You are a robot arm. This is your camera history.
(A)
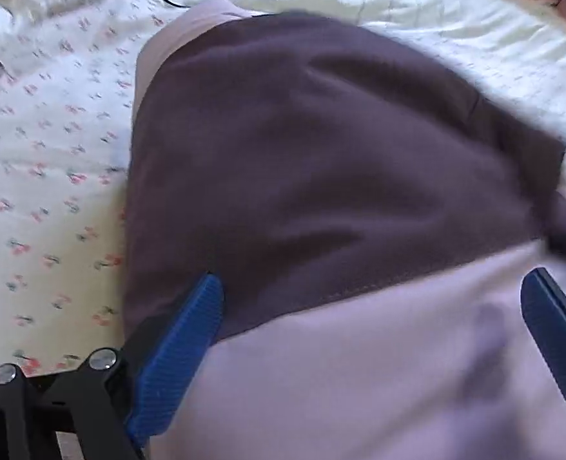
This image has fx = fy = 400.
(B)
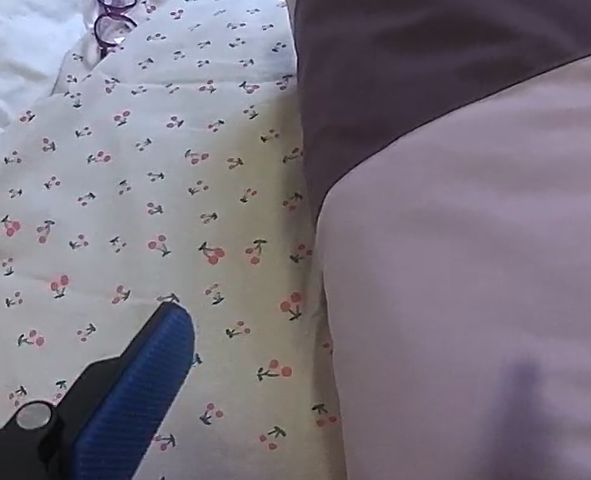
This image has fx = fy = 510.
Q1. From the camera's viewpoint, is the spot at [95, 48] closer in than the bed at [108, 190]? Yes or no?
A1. no

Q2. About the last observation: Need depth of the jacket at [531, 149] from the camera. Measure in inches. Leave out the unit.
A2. 6.5

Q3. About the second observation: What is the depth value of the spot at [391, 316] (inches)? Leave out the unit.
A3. 6.9

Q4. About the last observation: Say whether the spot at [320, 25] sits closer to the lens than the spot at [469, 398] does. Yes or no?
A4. no

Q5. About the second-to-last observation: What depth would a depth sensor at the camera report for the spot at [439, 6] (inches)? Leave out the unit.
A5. 24.4

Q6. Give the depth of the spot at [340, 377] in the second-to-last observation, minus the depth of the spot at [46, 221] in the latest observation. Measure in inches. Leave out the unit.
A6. -9.5

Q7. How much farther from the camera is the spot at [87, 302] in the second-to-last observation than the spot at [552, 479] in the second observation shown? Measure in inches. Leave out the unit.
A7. 4.0

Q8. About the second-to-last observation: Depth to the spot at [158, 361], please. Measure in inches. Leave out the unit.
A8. 3.3

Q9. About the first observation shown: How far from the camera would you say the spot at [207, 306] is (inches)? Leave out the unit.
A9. 4.3

